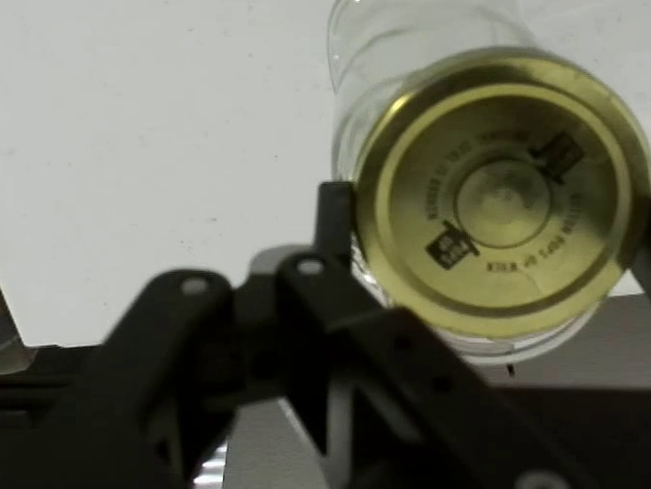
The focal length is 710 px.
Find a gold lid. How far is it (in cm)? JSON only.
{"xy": [469, 129], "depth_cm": 15.0}
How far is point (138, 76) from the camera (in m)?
0.333
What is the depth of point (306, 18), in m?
0.325
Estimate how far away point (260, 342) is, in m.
0.114
